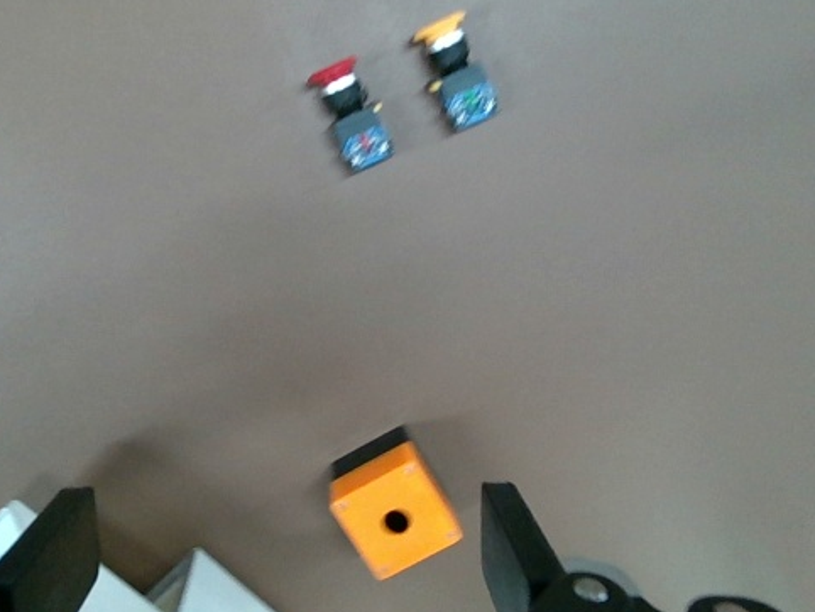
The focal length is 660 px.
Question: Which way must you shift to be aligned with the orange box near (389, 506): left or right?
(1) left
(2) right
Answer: (2) right

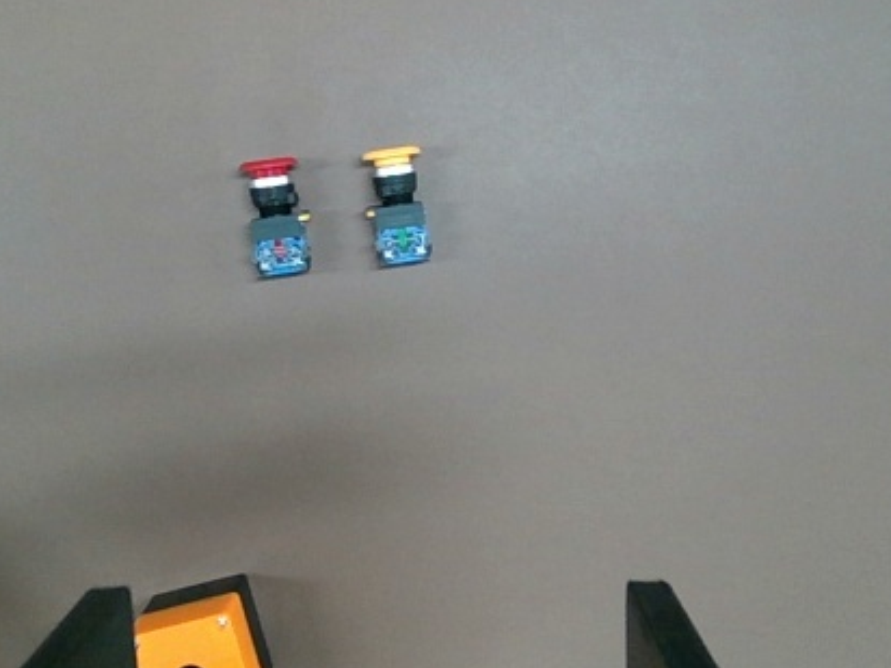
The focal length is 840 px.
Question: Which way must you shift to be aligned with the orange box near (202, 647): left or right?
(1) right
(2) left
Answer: (2) left

